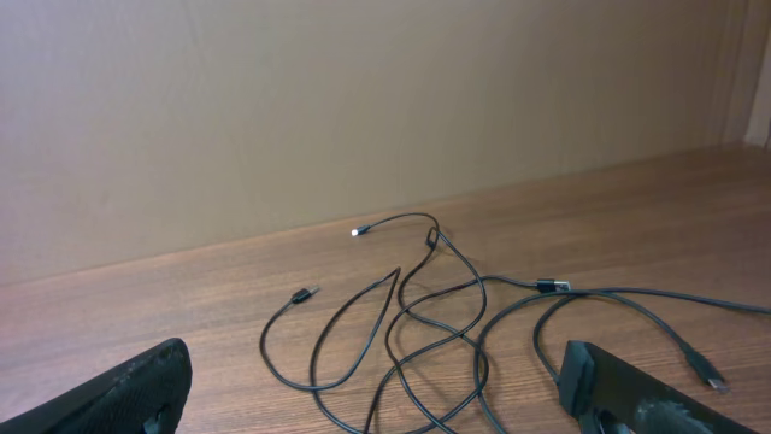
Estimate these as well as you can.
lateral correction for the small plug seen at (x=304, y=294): Left 9.3 cm.
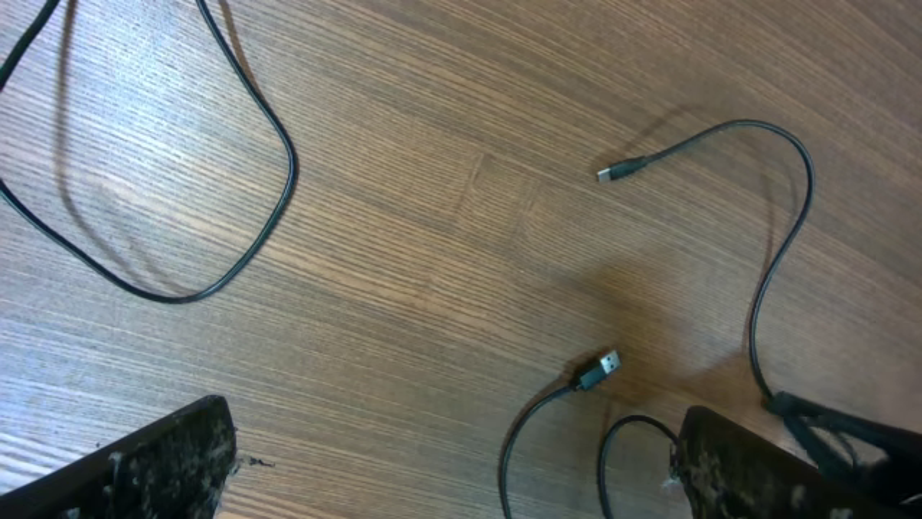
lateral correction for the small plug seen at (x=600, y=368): Right 8.3 cm.
